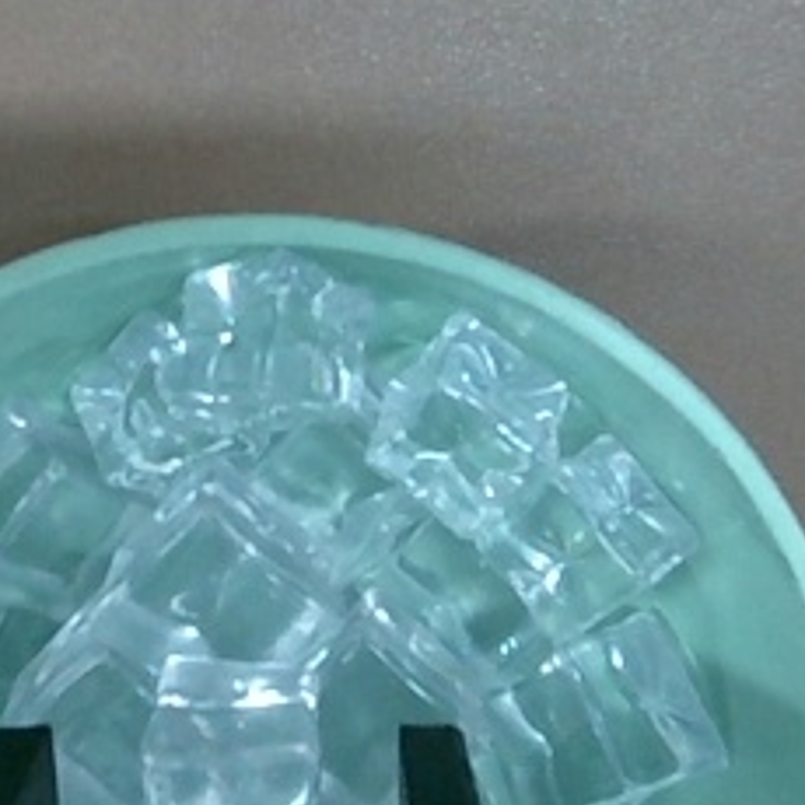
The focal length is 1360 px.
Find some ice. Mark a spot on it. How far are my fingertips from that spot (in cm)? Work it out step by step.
Where the fingertips would meet: pixel (223, 799), depth ≈ 16.4 cm
Ice: pixel (470, 414), depth ≈ 17.0 cm
Forward = object depth - fingertip depth = 17.0 - 16.4 = 0.6 cm
Right of the fingertips ≈ 3.1 cm
Down from the fingertips ≈ -4.6 cm
Total distance = sqrt(forward^2 + right^2 + down^2) = sqrt(0.6^2 + 3.1^2 + (-4.6)^2) = 5.6 cm
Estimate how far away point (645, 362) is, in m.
0.15
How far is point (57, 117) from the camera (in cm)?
19.3
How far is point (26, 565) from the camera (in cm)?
17.6
